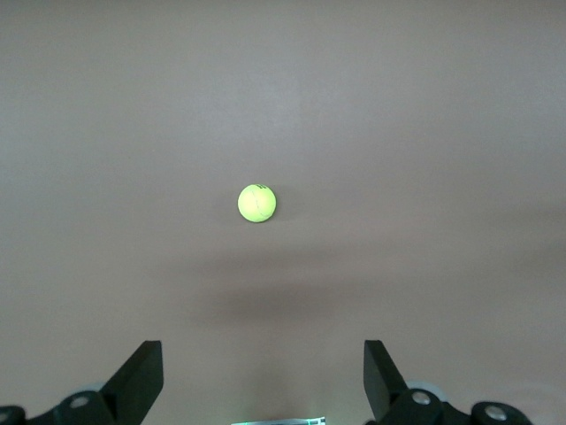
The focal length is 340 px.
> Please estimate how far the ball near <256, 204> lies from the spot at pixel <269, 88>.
Approximately 21 cm
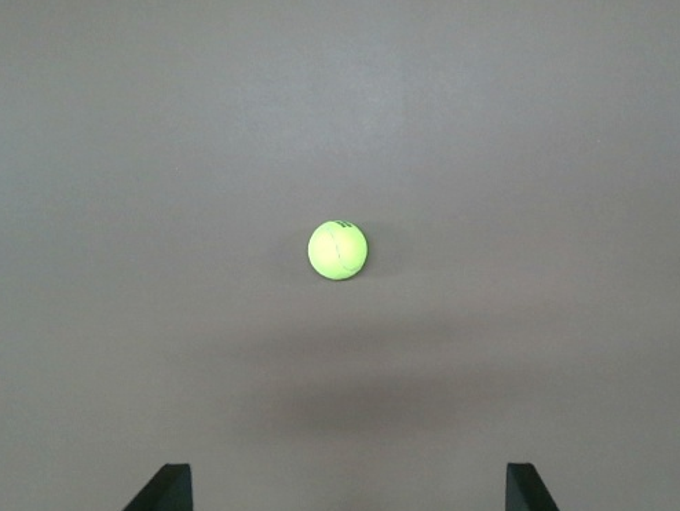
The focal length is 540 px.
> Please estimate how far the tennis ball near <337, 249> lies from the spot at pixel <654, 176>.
Approximately 38 cm
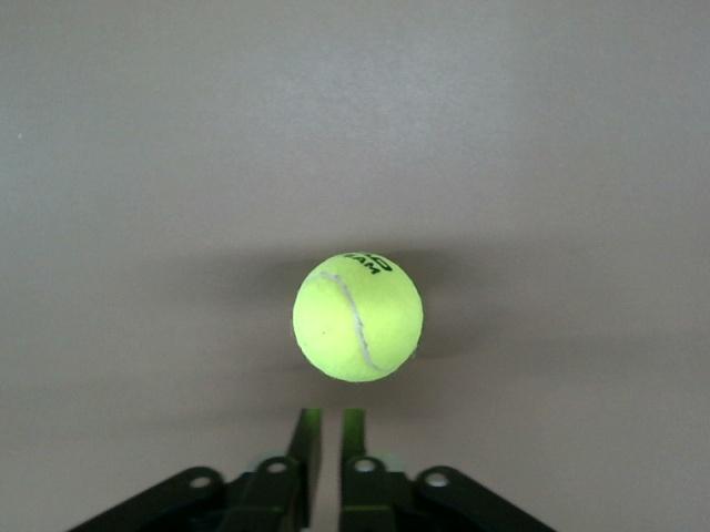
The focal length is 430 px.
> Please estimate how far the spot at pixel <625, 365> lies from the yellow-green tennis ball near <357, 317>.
Approximately 18 cm
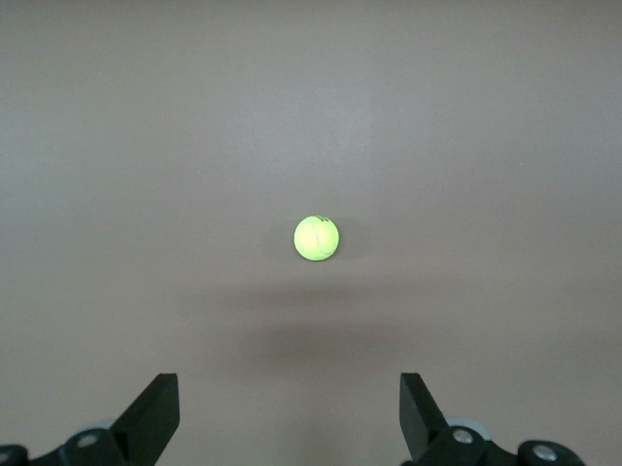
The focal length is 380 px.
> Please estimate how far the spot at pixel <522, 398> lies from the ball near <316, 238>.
Approximately 43 cm
